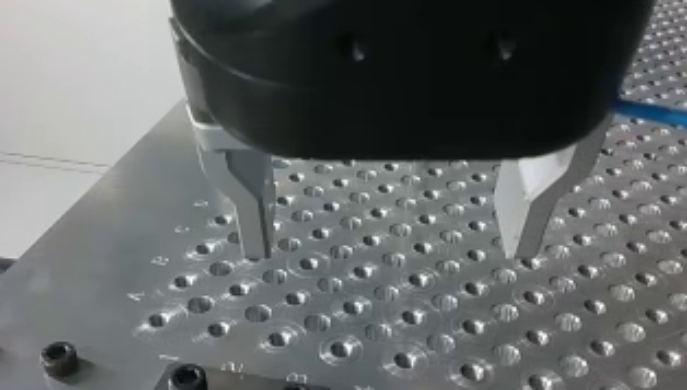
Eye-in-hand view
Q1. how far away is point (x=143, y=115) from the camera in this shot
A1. Around 1.49 metres.

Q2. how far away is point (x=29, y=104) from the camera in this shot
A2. Around 1.53 metres.

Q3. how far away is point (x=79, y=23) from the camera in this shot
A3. Around 1.40 metres.

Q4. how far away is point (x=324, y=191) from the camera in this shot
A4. Around 0.29 metres.

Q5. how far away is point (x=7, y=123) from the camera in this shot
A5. Around 1.57 metres.

